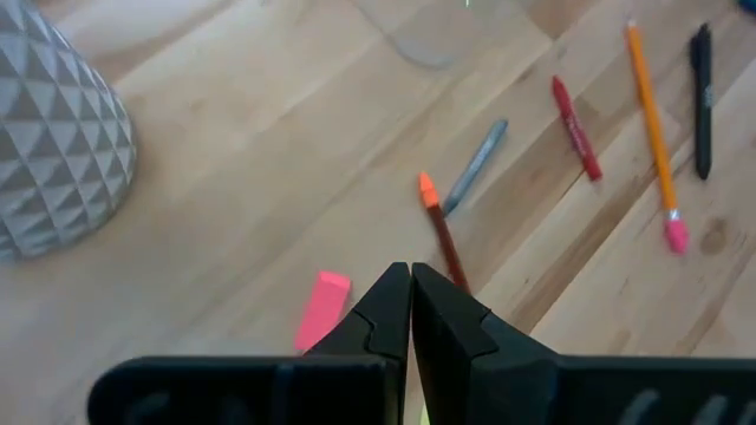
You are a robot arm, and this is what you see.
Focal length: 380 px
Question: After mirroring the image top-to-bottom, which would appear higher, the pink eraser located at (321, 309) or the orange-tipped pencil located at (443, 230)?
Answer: the pink eraser

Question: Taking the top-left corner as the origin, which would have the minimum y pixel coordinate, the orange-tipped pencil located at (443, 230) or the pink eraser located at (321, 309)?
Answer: the orange-tipped pencil

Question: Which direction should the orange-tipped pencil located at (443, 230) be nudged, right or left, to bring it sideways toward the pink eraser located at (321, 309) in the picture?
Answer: left

